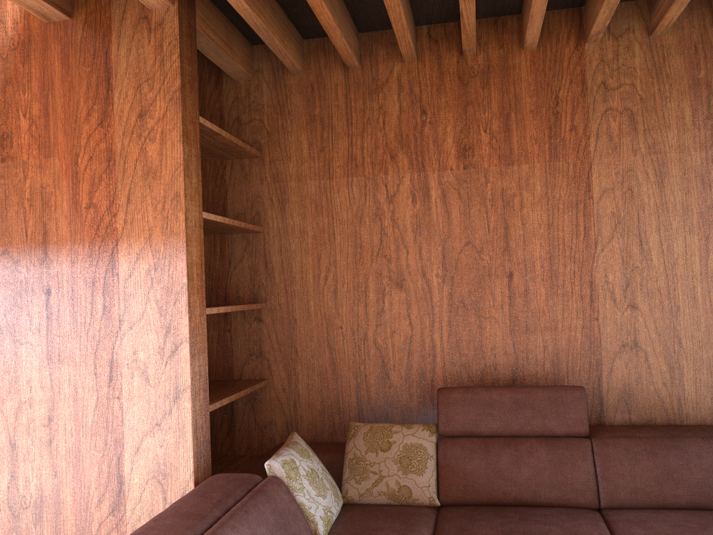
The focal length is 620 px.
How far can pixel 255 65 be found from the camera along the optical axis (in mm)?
3127

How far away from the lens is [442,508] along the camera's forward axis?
2.51 meters

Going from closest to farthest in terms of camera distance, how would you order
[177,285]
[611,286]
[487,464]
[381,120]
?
[177,285], [487,464], [611,286], [381,120]

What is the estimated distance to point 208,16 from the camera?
2.61 m

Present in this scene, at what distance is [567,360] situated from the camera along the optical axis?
2.82m

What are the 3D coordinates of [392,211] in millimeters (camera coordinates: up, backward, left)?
(288, -2984, -124)

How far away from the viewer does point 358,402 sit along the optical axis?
2995mm

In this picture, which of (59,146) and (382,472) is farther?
(382,472)

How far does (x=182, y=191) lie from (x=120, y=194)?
0.25 meters

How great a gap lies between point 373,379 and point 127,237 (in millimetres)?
1319

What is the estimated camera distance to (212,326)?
314 centimetres

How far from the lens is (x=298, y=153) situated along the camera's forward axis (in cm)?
307

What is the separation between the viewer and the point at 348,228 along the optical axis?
3022mm

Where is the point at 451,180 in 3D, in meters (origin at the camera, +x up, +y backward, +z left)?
(0.43, -2.94, -0.40)

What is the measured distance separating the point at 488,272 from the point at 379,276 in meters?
0.52

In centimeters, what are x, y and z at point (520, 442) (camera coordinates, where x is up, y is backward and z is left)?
(-72, -259, -64)

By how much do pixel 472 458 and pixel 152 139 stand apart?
1.80 metres

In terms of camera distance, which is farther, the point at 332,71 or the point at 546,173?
the point at 332,71

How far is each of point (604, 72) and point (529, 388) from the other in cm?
147

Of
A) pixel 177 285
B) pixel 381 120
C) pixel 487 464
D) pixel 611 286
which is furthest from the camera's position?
pixel 381 120

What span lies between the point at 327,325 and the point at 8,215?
4.72 ft

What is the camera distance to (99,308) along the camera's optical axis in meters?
2.33
